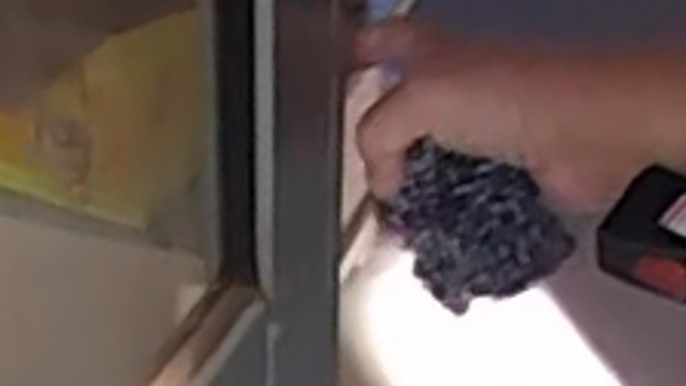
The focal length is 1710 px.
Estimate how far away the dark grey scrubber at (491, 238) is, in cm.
62.3
